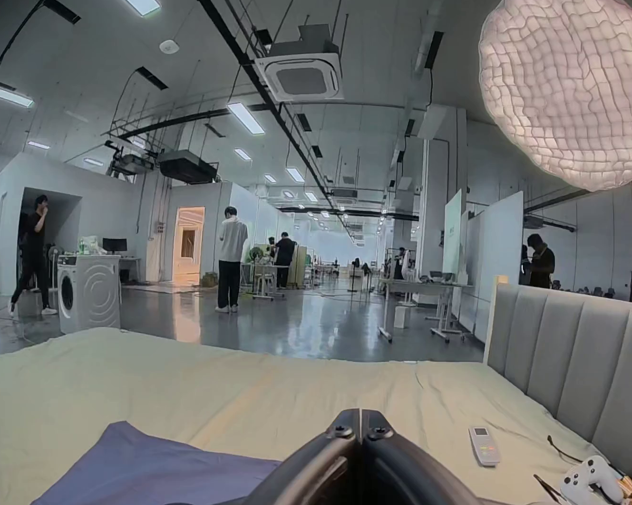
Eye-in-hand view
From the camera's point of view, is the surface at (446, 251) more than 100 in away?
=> Yes
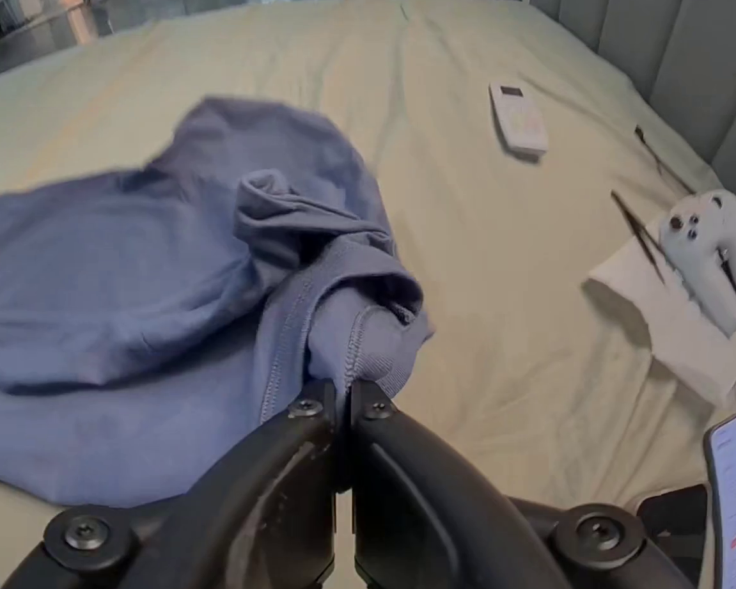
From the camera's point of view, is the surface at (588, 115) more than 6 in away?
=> Yes
